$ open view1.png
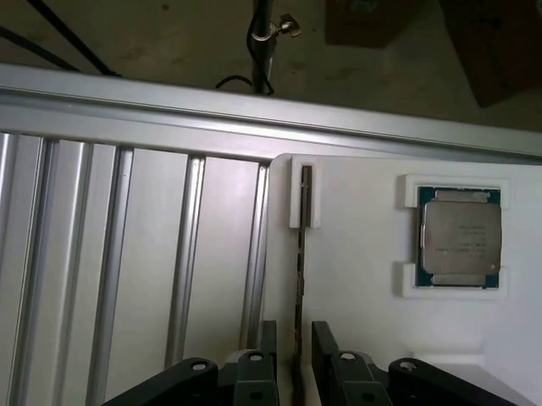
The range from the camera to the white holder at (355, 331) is 18 cm.
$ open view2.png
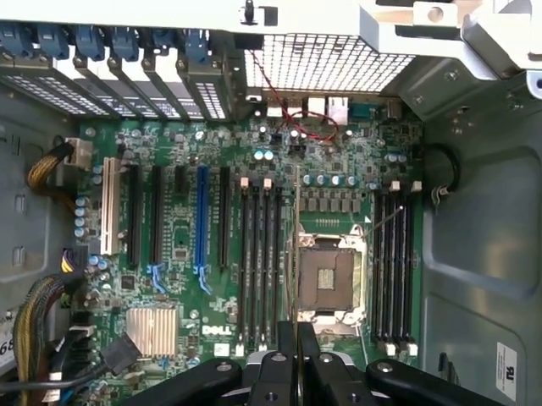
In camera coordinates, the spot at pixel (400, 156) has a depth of 31 cm.
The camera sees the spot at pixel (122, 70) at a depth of 20 cm.
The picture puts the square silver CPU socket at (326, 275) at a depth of 31 cm.
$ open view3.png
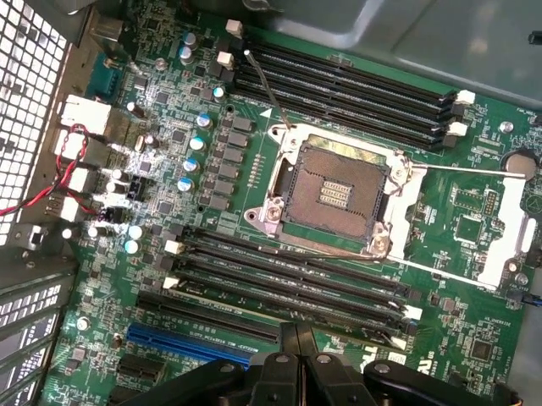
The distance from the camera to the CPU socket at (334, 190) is 22 cm.
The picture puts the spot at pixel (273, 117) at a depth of 22 cm.
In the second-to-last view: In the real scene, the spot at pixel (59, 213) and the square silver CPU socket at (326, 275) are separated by 25 cm, point to point.
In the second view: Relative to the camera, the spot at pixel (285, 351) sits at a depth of 11 cm.
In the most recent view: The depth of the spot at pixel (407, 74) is 22 cm.
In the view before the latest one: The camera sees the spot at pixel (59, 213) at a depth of 29 cm.
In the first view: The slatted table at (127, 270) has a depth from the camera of 18 cm.
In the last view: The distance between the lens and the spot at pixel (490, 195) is 22 cm.
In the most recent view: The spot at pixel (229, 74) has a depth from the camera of 20 cm.
